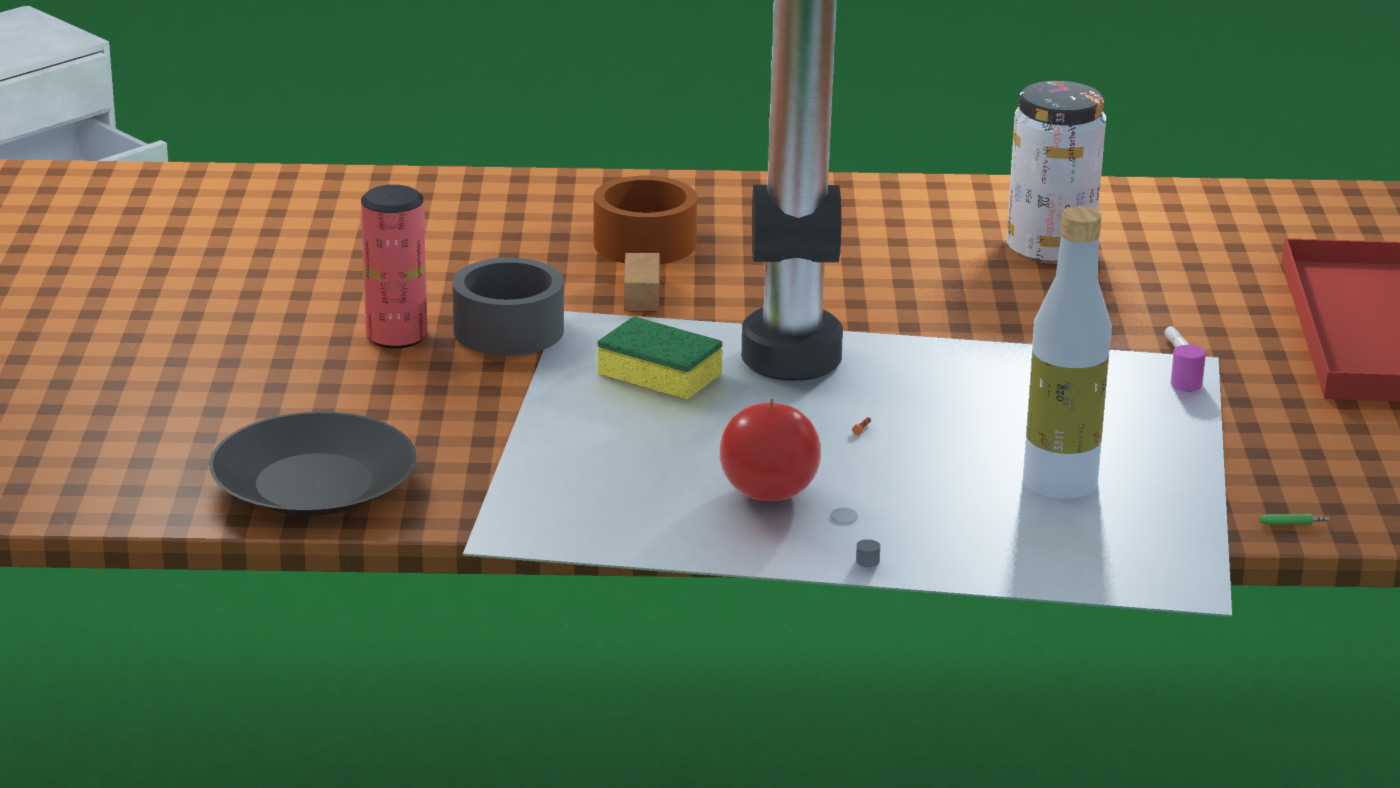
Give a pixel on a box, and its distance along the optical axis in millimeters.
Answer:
(641, 282), 2643 millimeters

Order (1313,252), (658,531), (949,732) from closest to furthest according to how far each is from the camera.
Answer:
1. (658,531)
2. (1313,252)
3. (949,732)

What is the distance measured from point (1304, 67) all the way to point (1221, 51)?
0.146 meters

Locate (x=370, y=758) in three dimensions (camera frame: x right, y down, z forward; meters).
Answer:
(-0.348, 0.385, 3.173)

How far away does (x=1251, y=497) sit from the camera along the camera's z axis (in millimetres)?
2373

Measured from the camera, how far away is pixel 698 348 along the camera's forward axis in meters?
2.516

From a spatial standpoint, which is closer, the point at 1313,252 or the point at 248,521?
the point at 248,521

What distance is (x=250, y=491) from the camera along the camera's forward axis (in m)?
2.340

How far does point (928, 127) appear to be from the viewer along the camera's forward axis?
4763 mm

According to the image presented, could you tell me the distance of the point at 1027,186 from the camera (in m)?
2.730

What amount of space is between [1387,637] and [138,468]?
162.2cm

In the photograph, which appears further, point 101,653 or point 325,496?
point 101,653

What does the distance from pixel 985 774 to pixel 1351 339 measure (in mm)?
754

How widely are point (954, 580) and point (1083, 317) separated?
0.750ft

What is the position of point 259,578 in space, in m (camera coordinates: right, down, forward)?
(-0.513, 0.215, 3.498)

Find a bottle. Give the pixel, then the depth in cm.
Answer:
(1069, 368), 231.1 cm

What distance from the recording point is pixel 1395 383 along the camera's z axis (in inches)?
99.10

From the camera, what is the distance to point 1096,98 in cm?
271.5

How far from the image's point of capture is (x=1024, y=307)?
2.676 meters
